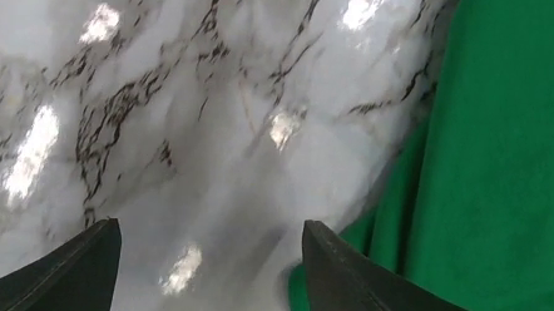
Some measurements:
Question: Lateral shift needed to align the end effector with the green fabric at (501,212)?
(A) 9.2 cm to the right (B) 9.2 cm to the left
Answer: A

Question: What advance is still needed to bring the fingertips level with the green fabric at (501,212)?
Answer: 0.7 cm

